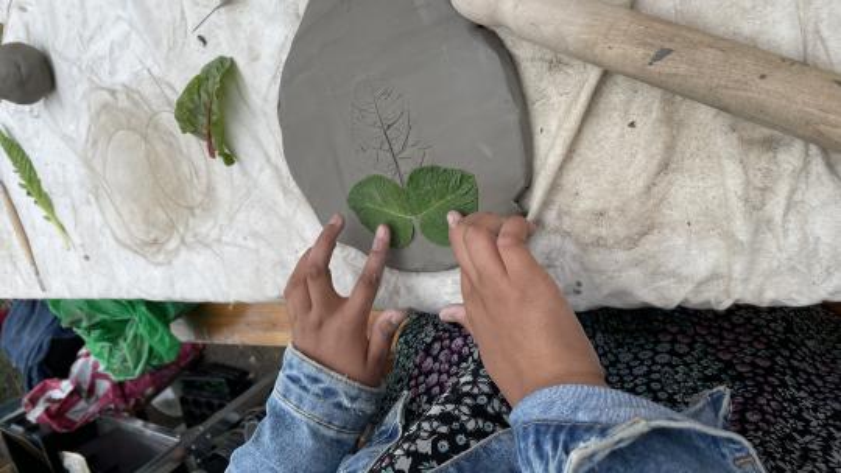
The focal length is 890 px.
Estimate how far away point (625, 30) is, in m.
0.71
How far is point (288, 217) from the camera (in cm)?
101.2
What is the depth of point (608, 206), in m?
0.81
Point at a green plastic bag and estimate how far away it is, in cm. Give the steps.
Position in the image: (123, 332)
Edge pixels: (50, 308), (179, 344)
Size in the image = sqrt((179 - 50)^2 + (344 - 308)^2) = 134 px
Physical size ≈ 21.0 cm
Distance = focal length * physical size / size in the image = 890 * 21.0 / 134 = 139.5 cm
